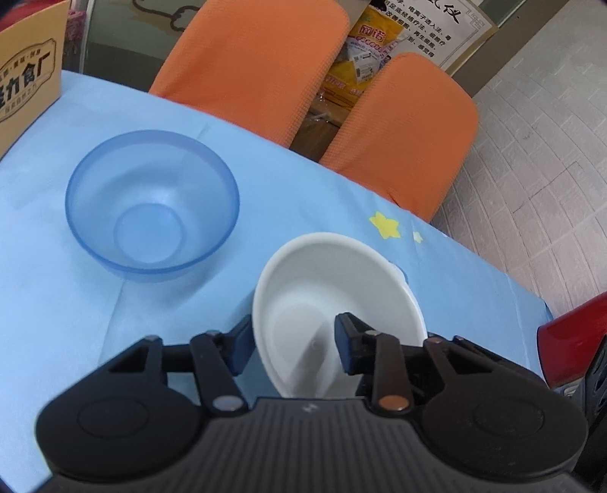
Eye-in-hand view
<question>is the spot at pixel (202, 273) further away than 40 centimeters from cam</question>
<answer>no</answer>
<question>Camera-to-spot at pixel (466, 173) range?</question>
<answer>88.6 centimeters</answer>
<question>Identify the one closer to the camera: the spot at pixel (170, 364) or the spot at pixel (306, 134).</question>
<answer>the spot at pixel (170, 364)</answer>
